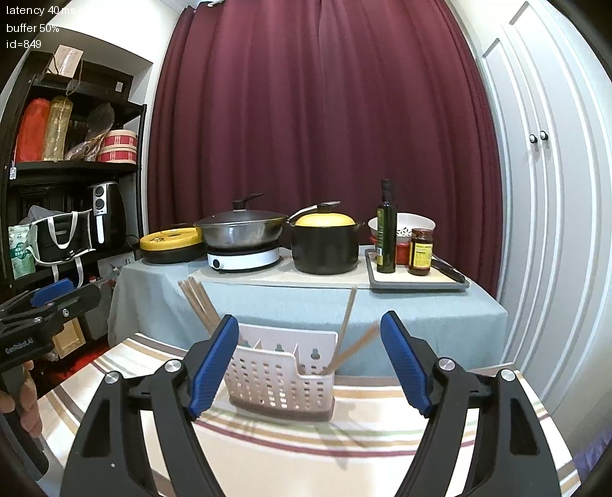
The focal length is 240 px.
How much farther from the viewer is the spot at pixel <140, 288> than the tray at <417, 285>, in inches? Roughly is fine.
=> about 5 inches
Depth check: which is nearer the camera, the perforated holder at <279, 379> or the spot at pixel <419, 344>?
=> the spot at pixel <419, 344>
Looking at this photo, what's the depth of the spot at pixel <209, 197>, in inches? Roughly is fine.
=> about 43 inches
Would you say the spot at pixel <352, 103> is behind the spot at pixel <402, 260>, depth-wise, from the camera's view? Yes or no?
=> yes
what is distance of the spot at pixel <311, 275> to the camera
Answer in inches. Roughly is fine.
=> about 27 inches
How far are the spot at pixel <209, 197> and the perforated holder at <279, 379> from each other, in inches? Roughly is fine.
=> about 40 inches
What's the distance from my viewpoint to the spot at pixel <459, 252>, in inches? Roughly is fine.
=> about 33 inches
